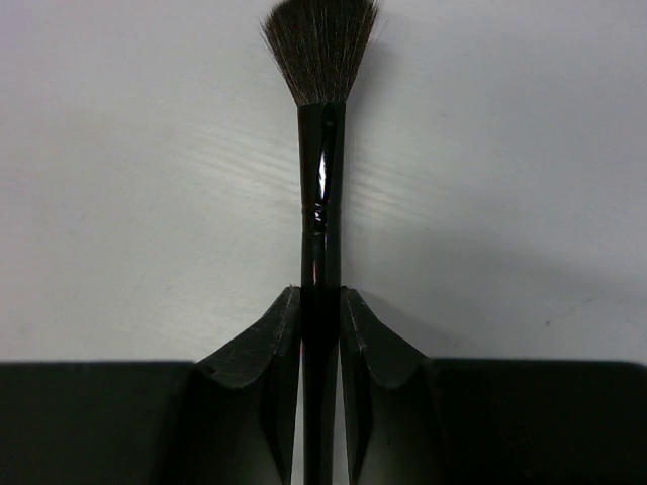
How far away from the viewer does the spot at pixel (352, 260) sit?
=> 16.2 cm
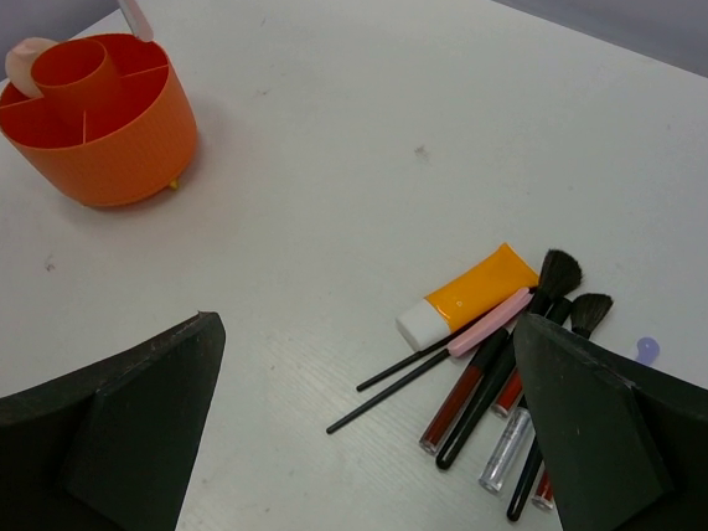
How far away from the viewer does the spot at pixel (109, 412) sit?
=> 8.8 cm
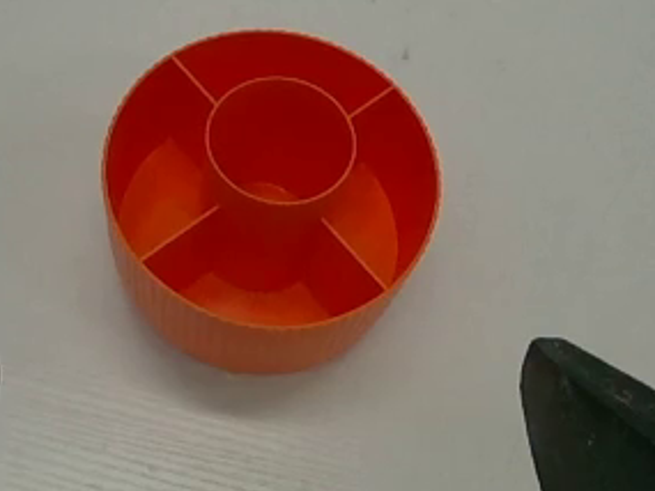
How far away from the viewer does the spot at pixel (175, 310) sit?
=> 36.9 cm
